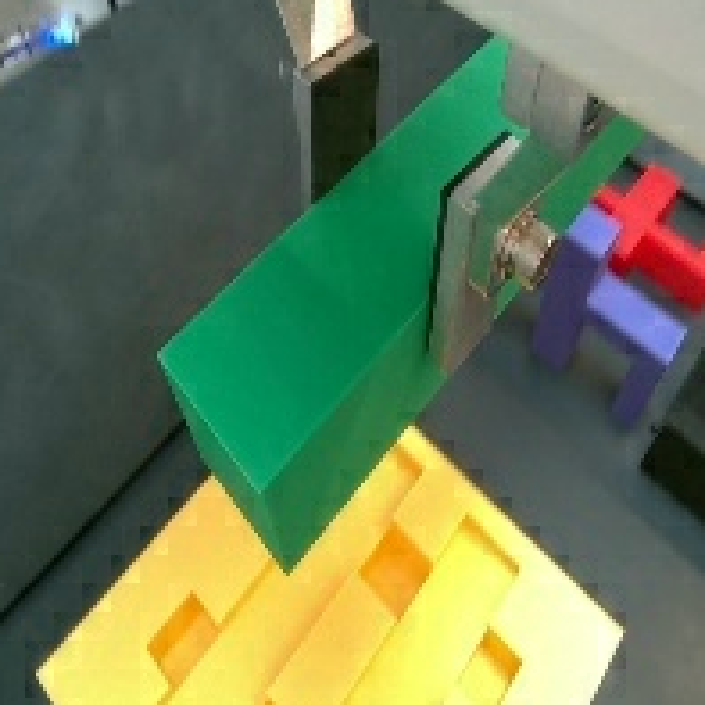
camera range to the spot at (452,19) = 572 mm
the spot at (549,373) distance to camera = 449 mm
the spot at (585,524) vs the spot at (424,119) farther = the spot at (585,524)
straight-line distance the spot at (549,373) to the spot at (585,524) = 98 mm
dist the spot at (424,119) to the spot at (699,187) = 472 mm
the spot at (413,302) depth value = 146 mm
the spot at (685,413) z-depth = 424 mm
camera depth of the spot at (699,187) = 530 mm
